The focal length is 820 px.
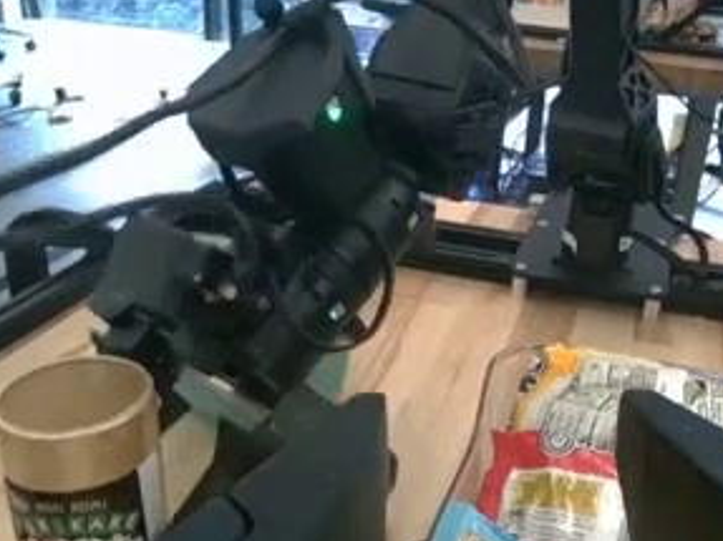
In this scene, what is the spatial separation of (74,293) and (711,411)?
477 mm

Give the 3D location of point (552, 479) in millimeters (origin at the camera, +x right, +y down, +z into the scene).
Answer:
(77, 84, 321)

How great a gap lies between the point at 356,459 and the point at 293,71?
0.875ft

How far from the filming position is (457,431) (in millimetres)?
490

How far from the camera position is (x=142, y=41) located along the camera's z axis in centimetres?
526.2

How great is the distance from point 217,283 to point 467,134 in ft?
0.450

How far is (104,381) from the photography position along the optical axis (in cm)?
30.4

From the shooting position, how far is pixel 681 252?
71.2 cm

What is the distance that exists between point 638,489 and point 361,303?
27.9cm

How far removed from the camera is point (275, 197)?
34.6 centimetres

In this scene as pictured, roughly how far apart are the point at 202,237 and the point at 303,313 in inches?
2.06

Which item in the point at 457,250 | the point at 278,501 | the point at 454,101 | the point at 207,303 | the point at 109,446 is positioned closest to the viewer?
the point at 278,501

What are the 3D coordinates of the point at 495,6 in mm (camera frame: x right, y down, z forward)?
(67, -132, 405)

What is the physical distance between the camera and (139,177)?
3.491m

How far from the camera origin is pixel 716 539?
0.074 metres

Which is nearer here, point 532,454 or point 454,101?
point 532,454

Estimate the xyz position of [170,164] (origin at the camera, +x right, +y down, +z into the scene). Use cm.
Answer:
(-81.9, -45.7, 364.8)

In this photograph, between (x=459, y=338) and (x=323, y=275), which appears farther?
(x=459, y=338)

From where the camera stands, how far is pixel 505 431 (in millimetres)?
352

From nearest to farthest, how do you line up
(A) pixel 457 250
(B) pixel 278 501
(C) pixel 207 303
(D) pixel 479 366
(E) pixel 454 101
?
(B) pixel 278 501 < (C) pixel 207 303 < (E) pixel 454 101 < (D) pixel 479 366 < (A) pixel 457 250

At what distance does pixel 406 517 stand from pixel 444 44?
0.240m

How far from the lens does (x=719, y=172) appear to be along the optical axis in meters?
3.203

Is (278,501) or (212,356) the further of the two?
(212,356)
